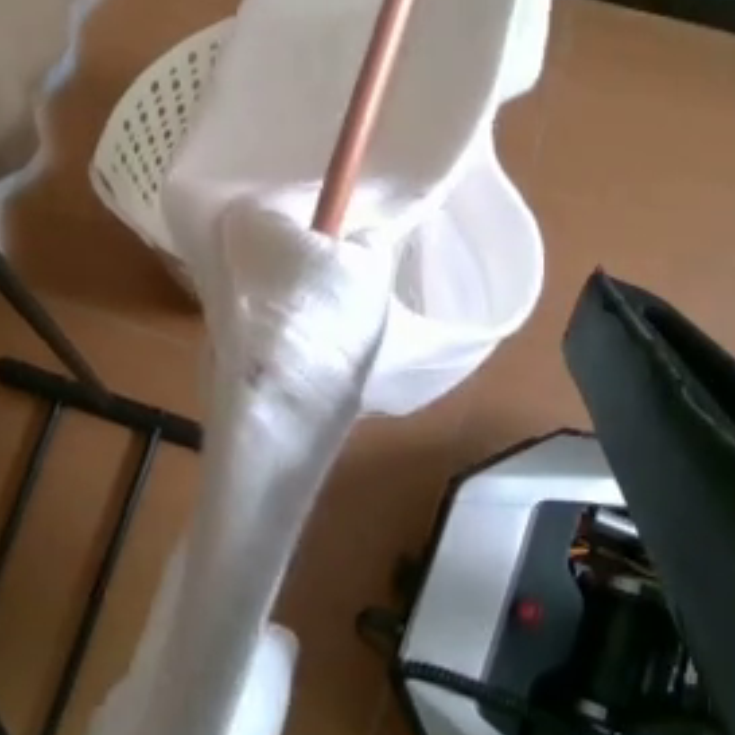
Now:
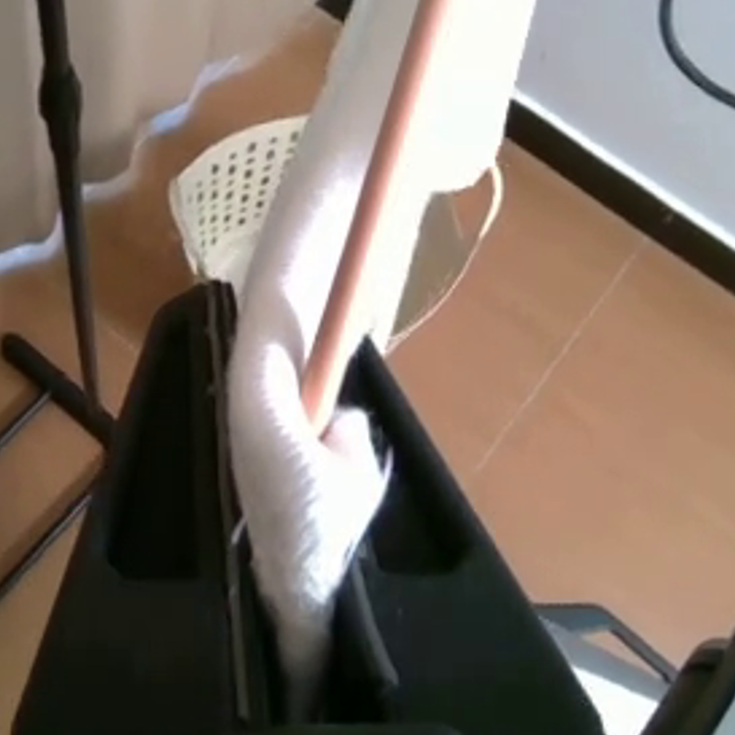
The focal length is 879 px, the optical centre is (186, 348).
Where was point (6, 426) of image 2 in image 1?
[35, 447]
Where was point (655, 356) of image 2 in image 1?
[628, 119]
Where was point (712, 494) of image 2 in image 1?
[729, 236]
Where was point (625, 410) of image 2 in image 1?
[618, 186]
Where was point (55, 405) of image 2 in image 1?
[70, 409]
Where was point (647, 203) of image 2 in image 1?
out of view
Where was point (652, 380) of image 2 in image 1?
[634, 145]
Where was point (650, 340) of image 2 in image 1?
[618, 104]
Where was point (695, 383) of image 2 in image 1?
[678, 130]
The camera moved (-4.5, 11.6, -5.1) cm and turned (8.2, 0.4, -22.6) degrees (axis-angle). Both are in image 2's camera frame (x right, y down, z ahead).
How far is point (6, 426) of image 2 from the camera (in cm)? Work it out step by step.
In image 1: (35, 447)
Lens distortion: small
Without the rotation = (35, 447) rotated by (-8.2, -0.4, 22.6) degrees = (-26, 505)
Disparity in y = 505 - 426 = 79 px
Pixels from centre = 505 - 348 = 157 px
Depth = (focal length * move down - pixels from centre * move ahead) / disparity = (879 * 11.6 - 157 * (-5.1)) / 79 = (10196.4 - (-800.7)) / 79 = 10997.1 / 79 = 139.2 cm
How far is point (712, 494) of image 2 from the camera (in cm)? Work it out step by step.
In image 1: (729, 236)
Lens distortion: small
Without the rotation = (729, 236) rotated by (-8.2, -0.4, 22.6) degrees = (702, 576)
Disparity in y = 576 - 494 = 82 px
Pixels from centre = 576 - 348 = 228 px
Depth = (focal length * move down - pixels from centre * move ahead) / disparity = (879 * 11.6 - 228 * (-5.1)) / 82 = (10196.4 - (-1162.8)) / 82 = 11359.2 / 82 = 138.5 cm
